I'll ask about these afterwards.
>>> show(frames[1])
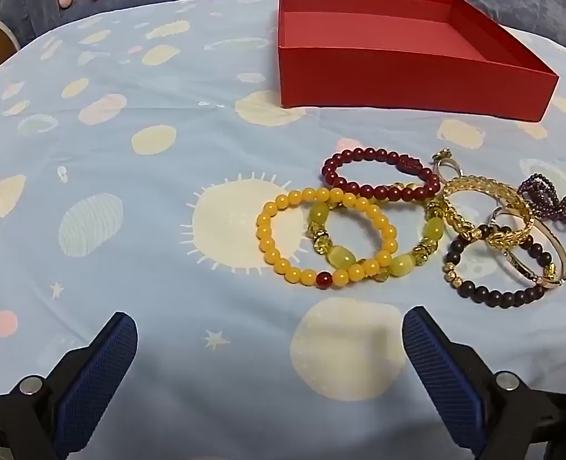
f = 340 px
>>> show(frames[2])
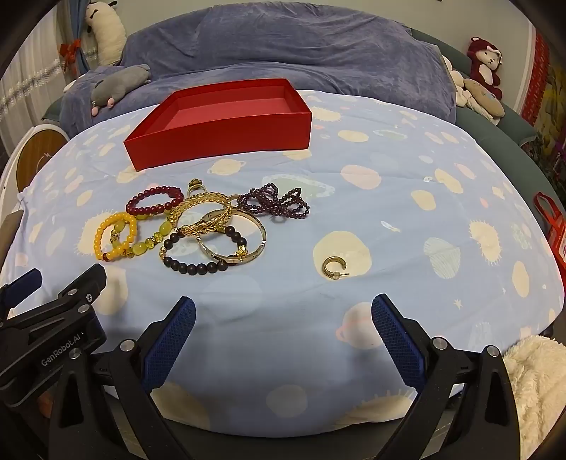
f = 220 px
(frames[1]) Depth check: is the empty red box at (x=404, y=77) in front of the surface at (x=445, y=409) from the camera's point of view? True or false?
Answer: False
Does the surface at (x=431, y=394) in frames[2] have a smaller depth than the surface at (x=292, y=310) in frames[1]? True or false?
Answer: True
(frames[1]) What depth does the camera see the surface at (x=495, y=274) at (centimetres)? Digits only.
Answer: 15.4
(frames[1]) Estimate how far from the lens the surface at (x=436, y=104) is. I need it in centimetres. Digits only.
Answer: 23.3
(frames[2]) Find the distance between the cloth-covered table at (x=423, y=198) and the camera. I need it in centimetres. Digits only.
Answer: 21.4
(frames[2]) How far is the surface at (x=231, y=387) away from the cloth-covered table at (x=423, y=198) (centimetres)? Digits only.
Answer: 26.0
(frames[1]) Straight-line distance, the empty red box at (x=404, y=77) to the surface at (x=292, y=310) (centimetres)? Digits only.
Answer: 17.9
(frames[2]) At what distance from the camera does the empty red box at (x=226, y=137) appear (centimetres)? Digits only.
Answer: 23.3
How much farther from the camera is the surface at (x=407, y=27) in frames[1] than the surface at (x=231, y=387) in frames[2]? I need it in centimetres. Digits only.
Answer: 24.3
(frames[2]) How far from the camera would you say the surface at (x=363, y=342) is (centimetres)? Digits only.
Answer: 12.5
